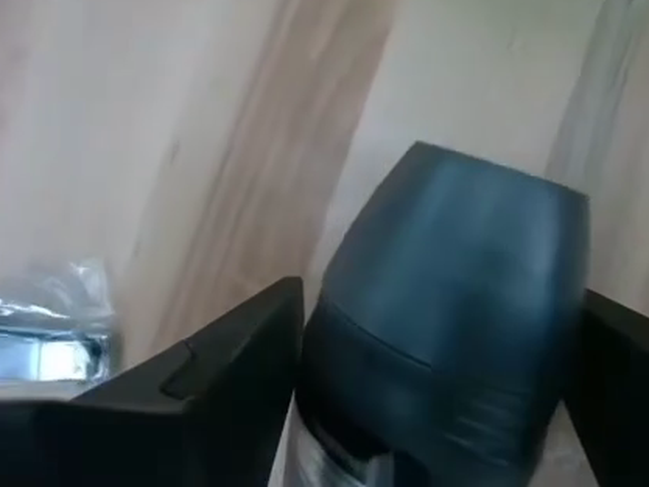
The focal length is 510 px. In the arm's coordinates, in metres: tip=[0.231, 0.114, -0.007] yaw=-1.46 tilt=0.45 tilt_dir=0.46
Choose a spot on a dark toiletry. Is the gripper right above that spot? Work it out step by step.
Dark toiletry: pixel (445, 315)
Spot straight below the gripper: (431, 299)
Gap right in the image ≈ 0.005 m
Gap up in the image ≈ 0.000 m
Image right, in the arm's axes = (cos(yaw), sin(yaw)) = (cos(-1.46), sin(-1.46)) = (0.111, -0.994)
Image up, in the arm's axes = (-sin(yaw), cos(yaw)) = (0.994, 0.111)
Move = gap right * image right + gap up * image up = 0.005 * (0.111, -0.994) + 0.000 * (0.994, 0.111) = (0.001, -0.005) m
Goal = tip + move = (0.231, 0.114) + (0.001, -0.005) = (0.232, 0.109) m
Length of the move = sqrt(0.001^2 + (-0.005)^2) = 0.005 m
Lined up (within 0.02 m)? 0.005 < 0.02, so yes
